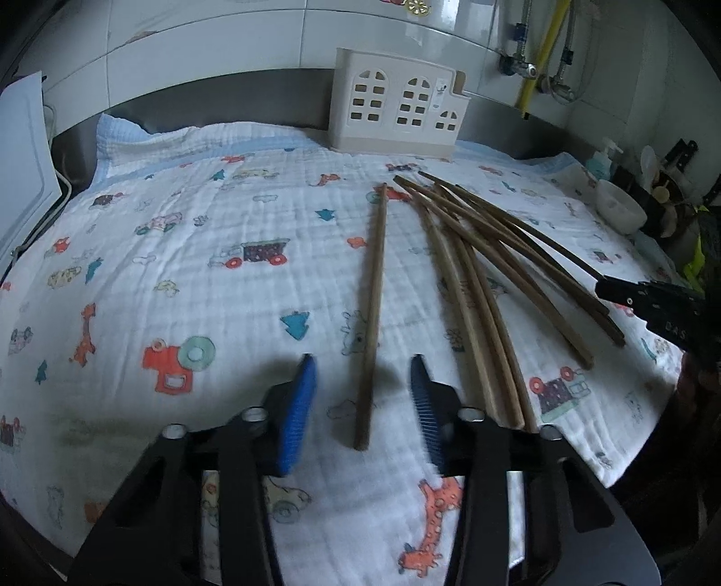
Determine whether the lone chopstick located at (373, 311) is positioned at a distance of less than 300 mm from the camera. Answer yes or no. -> yes
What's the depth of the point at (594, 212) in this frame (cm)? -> 36.4 cm
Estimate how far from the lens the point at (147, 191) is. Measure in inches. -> 9.1 in
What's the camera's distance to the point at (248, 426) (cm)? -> 6.9 cm
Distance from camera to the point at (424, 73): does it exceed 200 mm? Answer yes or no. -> yes
